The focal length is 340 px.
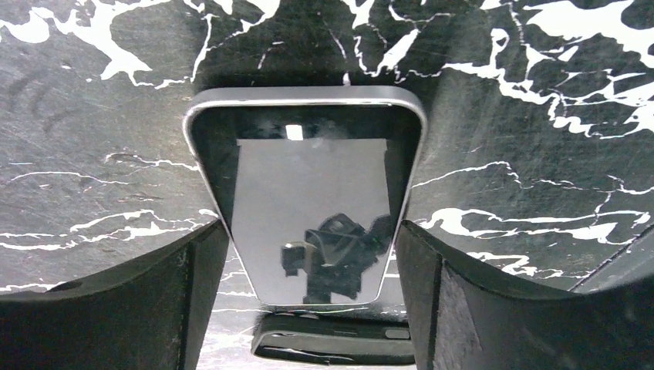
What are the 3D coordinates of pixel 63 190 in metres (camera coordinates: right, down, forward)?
(-0.104, 0.001, 0.130)

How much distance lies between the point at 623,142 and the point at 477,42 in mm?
76

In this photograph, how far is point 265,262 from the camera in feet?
0.524

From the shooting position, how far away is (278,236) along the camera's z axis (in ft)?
0.469

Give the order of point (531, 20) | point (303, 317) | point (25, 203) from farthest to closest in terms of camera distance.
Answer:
point (303, 317) > point (25, 203) > point (531, 20)

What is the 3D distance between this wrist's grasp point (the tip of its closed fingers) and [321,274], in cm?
3.4

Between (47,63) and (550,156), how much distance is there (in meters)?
0.164

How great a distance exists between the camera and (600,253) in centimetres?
18.0

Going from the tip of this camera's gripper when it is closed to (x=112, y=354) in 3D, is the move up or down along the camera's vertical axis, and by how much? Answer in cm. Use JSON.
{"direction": "down", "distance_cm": 1.7}

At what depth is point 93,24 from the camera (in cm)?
8.3

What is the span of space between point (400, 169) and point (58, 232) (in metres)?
0.154

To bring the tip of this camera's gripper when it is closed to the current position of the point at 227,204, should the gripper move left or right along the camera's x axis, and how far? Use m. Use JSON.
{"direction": "left", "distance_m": 0.030}

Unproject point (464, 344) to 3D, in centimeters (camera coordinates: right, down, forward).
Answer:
(3.2, 3.6, 7.6)

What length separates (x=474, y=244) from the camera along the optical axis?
6.62 inches

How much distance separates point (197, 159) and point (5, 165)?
73mm

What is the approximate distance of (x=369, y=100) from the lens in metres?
0.094

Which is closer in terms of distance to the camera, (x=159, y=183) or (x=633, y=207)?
(x=159, y=183)

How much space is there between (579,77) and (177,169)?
13.5 cm

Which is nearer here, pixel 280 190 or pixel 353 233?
pixel 280 190

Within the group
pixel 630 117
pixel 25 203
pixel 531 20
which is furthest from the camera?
pixel 25 203

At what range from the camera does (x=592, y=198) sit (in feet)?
0.468

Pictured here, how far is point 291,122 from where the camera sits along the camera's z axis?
9.8 centimetres

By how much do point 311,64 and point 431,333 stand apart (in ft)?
0.280

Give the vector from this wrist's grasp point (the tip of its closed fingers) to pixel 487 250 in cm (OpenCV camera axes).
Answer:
(9.2, 1.5, 2.5)

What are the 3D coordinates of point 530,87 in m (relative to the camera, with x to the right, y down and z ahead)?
(0.062, -0.031, 0.100)

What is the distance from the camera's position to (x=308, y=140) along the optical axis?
10.3cm

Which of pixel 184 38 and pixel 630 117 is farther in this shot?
pixel 630 117
